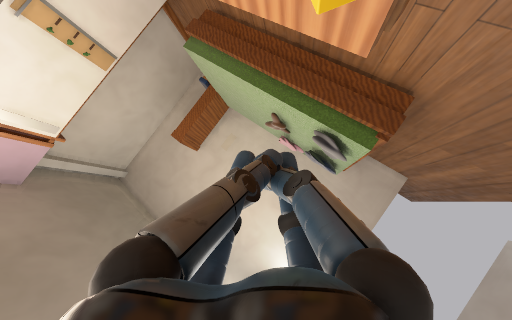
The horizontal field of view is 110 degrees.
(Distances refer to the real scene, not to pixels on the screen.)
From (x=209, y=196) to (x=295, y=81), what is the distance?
1.561 metres

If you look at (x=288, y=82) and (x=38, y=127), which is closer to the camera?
(x=288, y=82)

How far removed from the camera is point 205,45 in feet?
6.013

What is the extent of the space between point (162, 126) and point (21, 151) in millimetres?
1827

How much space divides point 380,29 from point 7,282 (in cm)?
249.4

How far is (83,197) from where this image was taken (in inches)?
97.27

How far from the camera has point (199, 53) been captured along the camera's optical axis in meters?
1.827

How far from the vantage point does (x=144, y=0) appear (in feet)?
6.195

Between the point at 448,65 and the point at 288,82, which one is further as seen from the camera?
the point at 288,82

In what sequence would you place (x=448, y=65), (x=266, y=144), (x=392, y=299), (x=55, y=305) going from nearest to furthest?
(x=392, y=299) < (x=448, y=65) < (x=55, y=305) < (x=266, y=144)

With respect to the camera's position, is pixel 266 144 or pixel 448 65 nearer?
pixel 448 65

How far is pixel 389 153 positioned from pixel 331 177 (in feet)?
2.464

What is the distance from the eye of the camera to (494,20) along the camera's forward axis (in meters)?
0.762

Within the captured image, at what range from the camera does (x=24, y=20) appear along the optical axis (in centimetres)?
139.5

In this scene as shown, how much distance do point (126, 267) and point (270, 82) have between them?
1.686 meters

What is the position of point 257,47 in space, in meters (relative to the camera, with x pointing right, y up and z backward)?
(0.013, 1.004, -1.606)

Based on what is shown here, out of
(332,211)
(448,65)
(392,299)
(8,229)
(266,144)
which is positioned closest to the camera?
(392,299)

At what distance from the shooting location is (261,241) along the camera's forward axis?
2621mm

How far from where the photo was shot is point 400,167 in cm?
227.1

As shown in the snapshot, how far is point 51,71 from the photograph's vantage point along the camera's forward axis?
1.655 meters

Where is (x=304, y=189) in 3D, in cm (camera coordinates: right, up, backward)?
(2.1, -1.3, -7.9)

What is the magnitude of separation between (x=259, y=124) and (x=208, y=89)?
93.4 centimetres

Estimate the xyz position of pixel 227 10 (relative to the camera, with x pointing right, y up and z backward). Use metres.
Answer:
(-0.284, 1.492, -1.795)
